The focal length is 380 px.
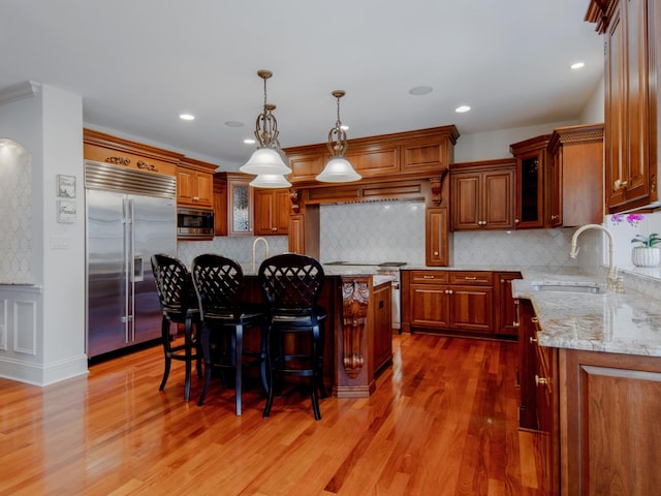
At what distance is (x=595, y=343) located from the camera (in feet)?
3.84

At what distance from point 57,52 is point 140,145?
156 cm

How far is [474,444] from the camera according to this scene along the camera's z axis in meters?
2.23

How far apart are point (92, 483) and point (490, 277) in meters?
4.12

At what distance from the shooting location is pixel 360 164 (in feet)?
17.1

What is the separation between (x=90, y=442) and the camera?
90.1 inches

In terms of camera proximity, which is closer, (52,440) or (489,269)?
(52,440)

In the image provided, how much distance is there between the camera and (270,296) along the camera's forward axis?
8.74 feet

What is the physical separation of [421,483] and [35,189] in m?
3.77

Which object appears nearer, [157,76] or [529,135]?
[157,76]

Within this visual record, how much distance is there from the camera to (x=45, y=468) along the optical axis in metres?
2.03

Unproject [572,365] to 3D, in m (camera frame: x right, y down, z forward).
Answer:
(0.77, 0.37, 1.22)

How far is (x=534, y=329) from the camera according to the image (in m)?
2.06

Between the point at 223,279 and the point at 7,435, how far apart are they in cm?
160

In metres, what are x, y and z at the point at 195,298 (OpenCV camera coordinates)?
(-1.05, 0.39, 3.00)

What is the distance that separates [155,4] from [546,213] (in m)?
4.13

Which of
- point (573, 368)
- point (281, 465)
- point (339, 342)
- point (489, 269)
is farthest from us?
point (489, 269)

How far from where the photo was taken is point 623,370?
1168 millimetres

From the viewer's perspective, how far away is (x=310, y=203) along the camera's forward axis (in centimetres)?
565

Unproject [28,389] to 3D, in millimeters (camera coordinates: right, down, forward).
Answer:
(-2527, 1179, 3219)

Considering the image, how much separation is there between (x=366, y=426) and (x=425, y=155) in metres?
3.45

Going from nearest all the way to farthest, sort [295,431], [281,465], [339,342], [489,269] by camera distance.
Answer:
[281,465] < [295,431] < [339,342] < [489,269]

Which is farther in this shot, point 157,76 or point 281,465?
point 157,76
